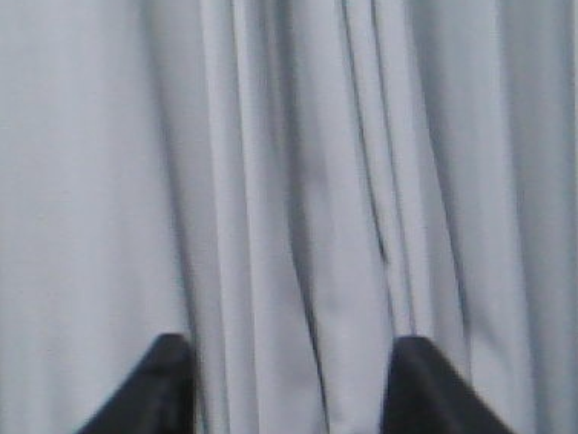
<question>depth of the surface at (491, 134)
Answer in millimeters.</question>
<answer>746 millimeters.</answer>
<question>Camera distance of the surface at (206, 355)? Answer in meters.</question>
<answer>0.748 meters.</answer>
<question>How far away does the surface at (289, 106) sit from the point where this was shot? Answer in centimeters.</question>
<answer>73.7 centimeters.</answer>
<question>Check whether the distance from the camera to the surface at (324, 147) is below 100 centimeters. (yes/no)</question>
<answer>Yes.</answer>
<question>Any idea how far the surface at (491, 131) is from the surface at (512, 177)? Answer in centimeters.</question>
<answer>5.0 centimeters.</answer>
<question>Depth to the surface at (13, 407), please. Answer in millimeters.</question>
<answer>732 millimeters.</answer>
